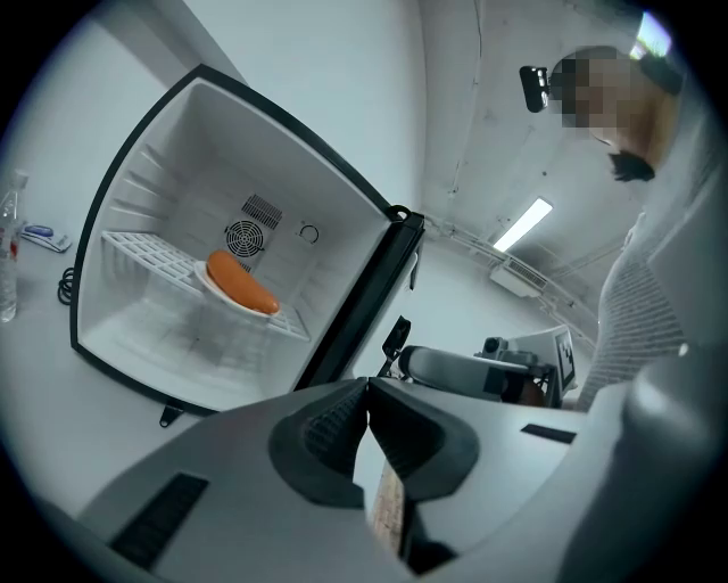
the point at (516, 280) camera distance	2.50 metres
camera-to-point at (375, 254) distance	0.27 metres
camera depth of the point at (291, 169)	0.23 metres
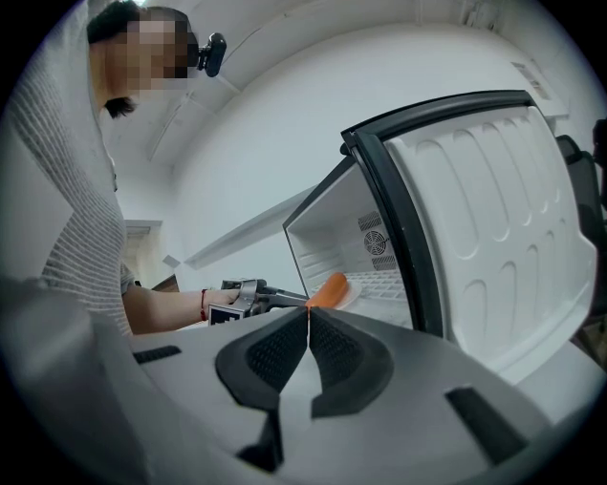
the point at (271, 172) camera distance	1.00 metres
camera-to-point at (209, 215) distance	1.34 metres
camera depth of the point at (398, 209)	0.13 metres
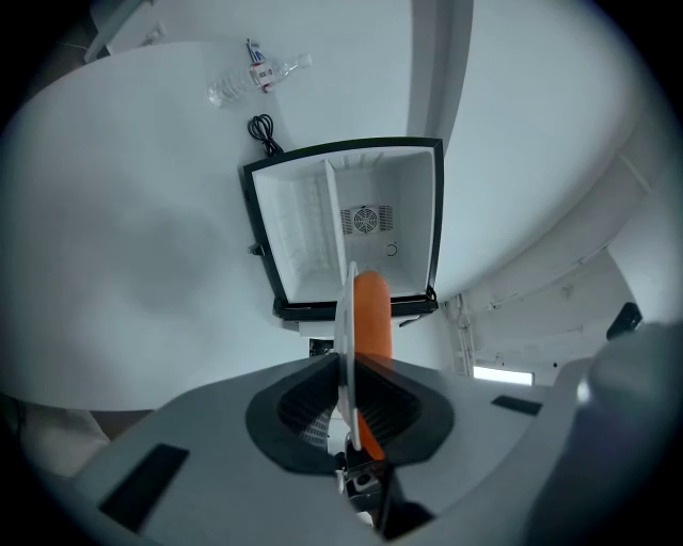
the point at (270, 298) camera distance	0.47 metres
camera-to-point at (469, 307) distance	2.41 metres
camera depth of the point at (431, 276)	0.42 metres
